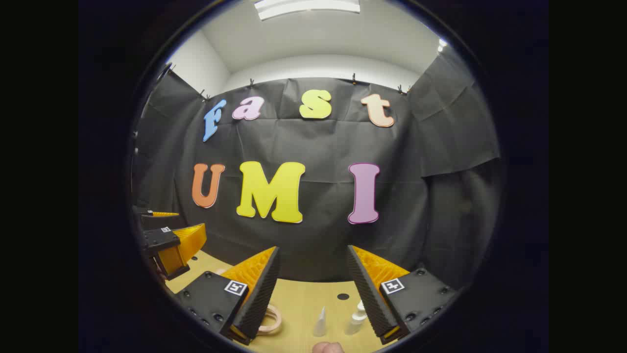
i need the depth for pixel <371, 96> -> 847 mm
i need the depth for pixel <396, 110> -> 833 mm
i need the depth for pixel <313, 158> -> 849 mm
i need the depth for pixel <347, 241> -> 815 mm
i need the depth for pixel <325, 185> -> 834 mm
